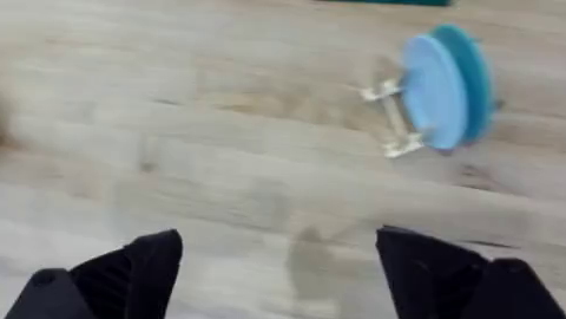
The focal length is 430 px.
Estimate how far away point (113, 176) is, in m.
0.53
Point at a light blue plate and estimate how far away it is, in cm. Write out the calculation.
Pixel: (434, 98)
Edge pixels: (430, 37), (438, 148)
Span in the image = √((438 − 430)² + (148 − 37)²) = 111 px
Real span ≈ 11.0 cm
Distance = focal length × real span / span in the image = 430 × 11.0 / 111 = 42.6 cm
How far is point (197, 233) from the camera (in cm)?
51.4
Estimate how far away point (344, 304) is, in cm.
48.8
